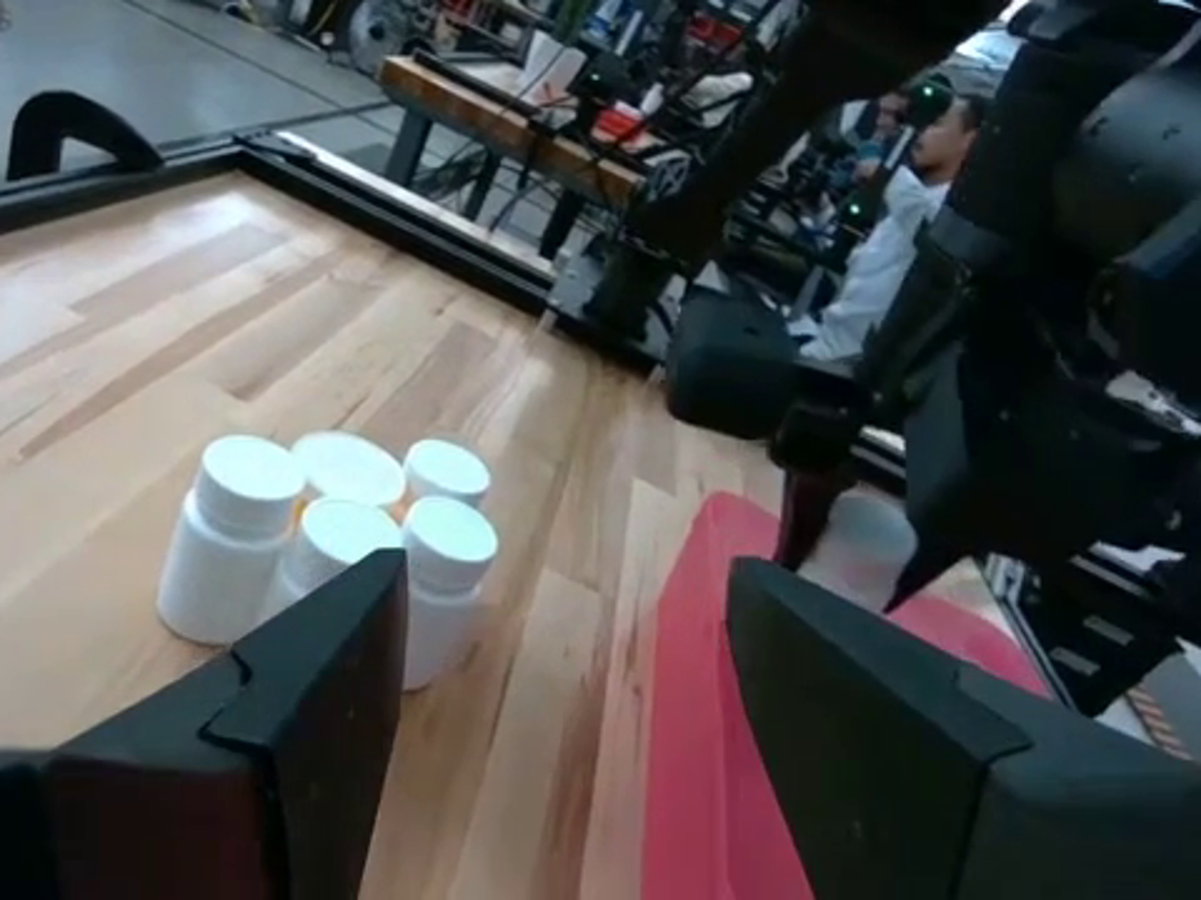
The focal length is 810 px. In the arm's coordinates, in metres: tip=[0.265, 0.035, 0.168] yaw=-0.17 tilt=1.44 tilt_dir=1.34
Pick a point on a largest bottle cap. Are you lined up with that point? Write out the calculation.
Largest bottle cap: at (246, 483)
Where the gripper would land if it went straight down: below the image
Error right in the image ≈ -0.065 m
Error up in the image ≈ 0.146 m
Image right, in the arm's axes = (cos(yaw), sin(yaw)) = (cos(-0.17), sin(-0.17)) = (0.986, -0.169)
Image up, in the arm's axes = (-sin(yaw), cos(yaw)) = (0.169, 0.986)
Move = error right * image right + error up * image up = -0.065 * (0.986, -0.169) + 0.146 * (0.169, 0.986) = (-0.039, 0.155) m
Target = tip + move = (0.265, 0.035) + (-0.039, 0.155) = (0.226, 0.190) m
Length of the move = sqrt((-0.039)^2 + 0.155^2) = 0.160 m
Lined up (within 0.02 m)? 0.160 >= 0.02, so no
